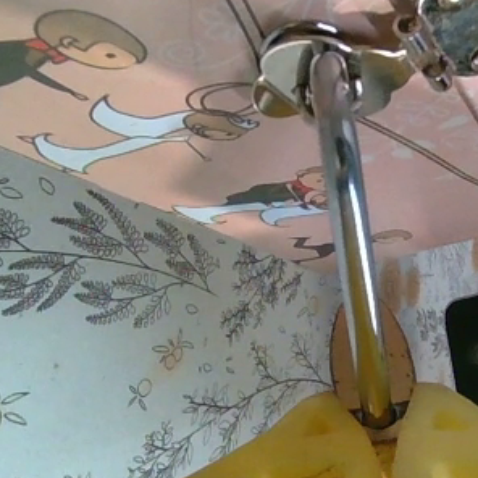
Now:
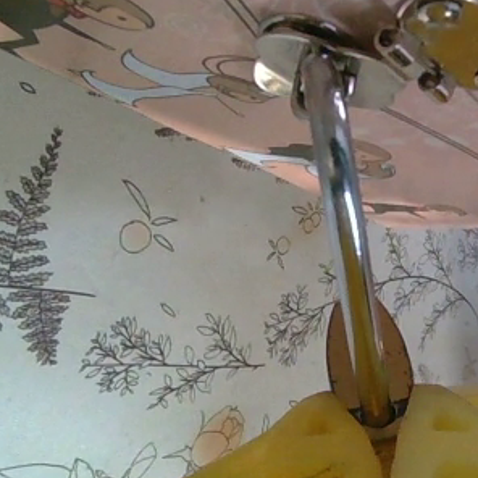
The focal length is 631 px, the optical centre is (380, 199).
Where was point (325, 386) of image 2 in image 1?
out of view
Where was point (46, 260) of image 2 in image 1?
out of view
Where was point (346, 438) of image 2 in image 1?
on the gripper
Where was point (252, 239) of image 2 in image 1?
[111, 390]
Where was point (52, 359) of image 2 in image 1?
out of view
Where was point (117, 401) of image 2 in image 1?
out of view
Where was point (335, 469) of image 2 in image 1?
on the gripper
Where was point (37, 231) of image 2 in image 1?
out of view
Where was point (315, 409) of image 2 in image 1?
on the gripper
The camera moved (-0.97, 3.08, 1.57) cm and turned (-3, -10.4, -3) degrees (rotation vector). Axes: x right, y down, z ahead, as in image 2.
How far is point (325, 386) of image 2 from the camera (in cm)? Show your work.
Same point in image 1: out of view, so can't triangulate
Depth ≈ 21.4 cm
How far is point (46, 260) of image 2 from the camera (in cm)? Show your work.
Same point in image 1: out of view, so can't triangulate
Depth ≈ 13.0 cm
